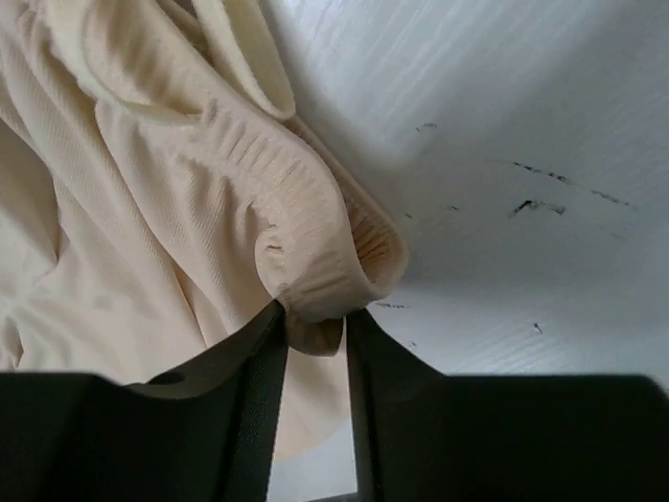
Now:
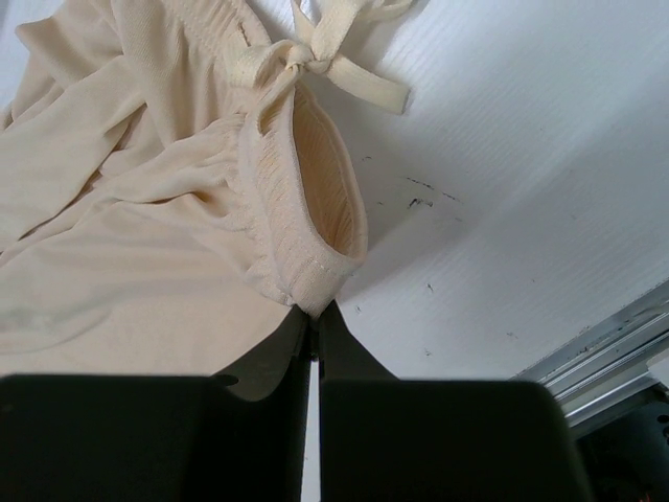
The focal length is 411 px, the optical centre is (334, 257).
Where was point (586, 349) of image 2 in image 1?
out of view
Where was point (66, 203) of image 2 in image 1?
out of view
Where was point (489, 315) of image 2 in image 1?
[641, 366]
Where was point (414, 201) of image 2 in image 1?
[525, 204]
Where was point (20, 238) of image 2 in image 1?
out of view
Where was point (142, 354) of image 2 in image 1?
[136, 372]
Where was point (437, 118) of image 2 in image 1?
[612, 25]
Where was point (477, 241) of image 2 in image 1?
[648, 269]
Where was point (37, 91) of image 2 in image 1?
out of view
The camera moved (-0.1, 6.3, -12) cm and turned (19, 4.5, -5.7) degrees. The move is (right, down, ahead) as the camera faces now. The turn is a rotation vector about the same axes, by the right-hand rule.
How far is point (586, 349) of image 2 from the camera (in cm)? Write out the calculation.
Match in image 1: out of view, so can't triangulate
Estimated depth ≈ 25.7 cm
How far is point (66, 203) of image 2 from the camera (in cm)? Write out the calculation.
Match in image 1: out of view, so can't triangulate
Estimated depth ≈ 30.2 cm
